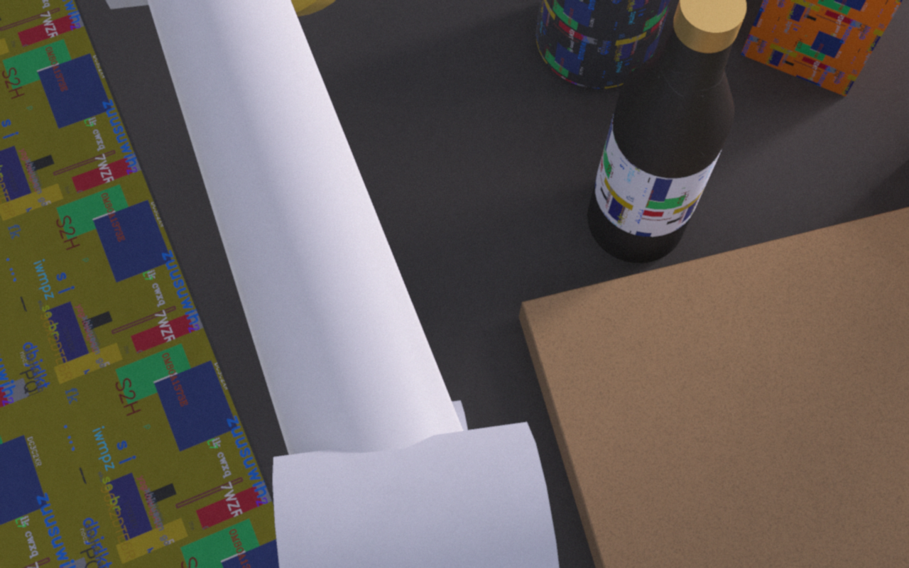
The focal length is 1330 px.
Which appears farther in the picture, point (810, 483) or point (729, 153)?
point (729, 153)

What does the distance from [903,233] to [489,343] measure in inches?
9.94

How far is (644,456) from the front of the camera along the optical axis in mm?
730

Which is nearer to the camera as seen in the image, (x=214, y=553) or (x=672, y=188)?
(x=672, y=188)

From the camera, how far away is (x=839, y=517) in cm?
72.0

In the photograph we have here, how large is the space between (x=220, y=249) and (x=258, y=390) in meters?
0.09

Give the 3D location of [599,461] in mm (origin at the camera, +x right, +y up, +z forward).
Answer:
(80, -97, 729)

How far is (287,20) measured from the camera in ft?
1.50

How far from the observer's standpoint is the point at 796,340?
75.8cm

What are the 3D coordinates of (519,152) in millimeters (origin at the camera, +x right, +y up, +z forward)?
(40, 82, 828)

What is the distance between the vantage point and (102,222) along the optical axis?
1.59 metres

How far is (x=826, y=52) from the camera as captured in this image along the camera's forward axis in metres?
0.82

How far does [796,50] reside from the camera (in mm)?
828

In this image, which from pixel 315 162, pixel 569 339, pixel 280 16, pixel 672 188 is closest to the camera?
pixel 315 162

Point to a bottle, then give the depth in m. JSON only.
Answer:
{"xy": [666, 135], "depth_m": 0.664}

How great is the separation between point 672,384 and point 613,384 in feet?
0.11

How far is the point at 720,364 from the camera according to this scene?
2.464 feet

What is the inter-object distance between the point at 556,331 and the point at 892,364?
0.19 metres
